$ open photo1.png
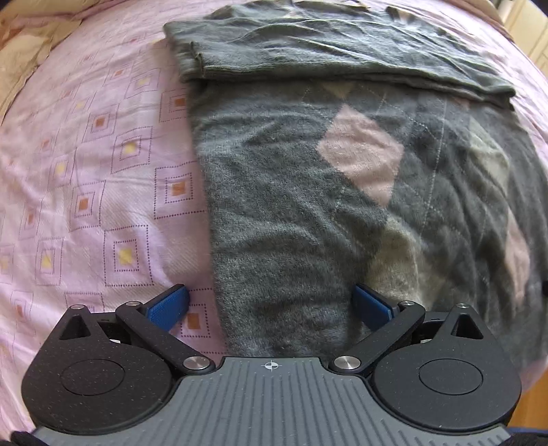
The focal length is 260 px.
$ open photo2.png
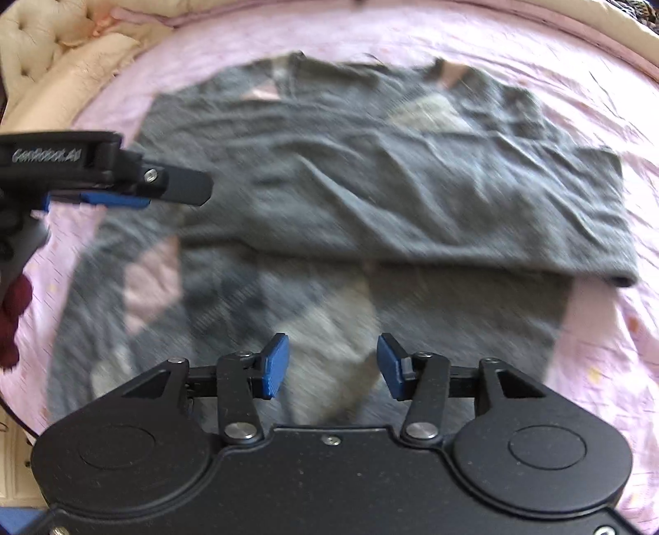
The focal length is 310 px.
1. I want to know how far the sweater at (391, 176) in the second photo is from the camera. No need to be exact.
20 cm from the camera.
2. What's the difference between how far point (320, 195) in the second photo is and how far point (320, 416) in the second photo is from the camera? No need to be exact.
5 cm more distance.
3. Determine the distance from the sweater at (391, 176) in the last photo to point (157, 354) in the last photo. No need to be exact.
Roughly 20 cm.
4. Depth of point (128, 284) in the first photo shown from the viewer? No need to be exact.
About 13 cm.
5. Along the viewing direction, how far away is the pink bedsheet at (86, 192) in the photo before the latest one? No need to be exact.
The depth is 15 cm.
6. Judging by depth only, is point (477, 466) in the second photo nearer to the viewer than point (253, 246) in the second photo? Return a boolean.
true
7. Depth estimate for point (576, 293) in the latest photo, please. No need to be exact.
15 cm, roughly.
